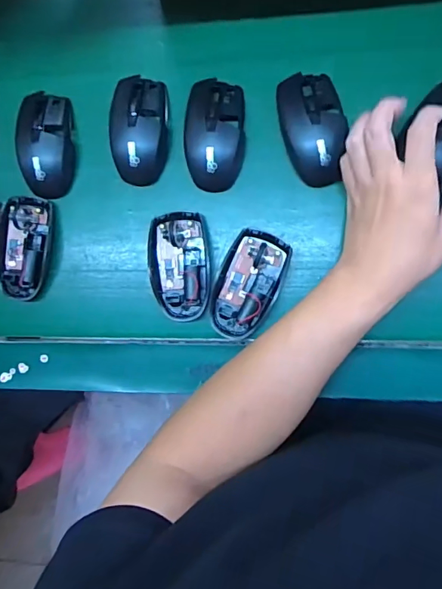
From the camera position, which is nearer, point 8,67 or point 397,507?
point 397,507

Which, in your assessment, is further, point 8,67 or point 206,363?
point 8,67

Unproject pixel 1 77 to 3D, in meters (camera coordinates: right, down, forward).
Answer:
(-0.255, -0.251, 0.533)

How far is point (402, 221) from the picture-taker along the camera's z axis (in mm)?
366

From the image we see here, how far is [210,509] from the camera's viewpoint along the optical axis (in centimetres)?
32.7

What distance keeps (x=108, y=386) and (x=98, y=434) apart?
0.492 meters

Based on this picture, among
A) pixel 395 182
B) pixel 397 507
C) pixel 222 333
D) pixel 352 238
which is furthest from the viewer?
pixel 222 333

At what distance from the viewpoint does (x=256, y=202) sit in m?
0.463

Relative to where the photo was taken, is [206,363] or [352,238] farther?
[206,363]

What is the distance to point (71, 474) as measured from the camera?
0.899 m

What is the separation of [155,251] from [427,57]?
1.138 feet

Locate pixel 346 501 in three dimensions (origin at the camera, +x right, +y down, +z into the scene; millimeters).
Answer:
(82, 135, 297)

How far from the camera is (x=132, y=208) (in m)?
0.467

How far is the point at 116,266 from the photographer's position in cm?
46.7

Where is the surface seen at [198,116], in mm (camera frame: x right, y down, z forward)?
(-21, -167, 430)

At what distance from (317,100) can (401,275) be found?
17.9 centimetres

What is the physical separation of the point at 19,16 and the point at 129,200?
0.241 meters

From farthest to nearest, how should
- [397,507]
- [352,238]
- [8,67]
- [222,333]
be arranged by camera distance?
[8,67]
[222,333]
[352,238]
[397,507]

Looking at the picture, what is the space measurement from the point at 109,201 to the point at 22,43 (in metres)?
0.215

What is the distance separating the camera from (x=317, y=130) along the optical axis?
412 mm

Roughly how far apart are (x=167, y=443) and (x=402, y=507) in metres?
0.186

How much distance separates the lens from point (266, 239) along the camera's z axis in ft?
1.422

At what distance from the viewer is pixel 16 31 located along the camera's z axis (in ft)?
1.656
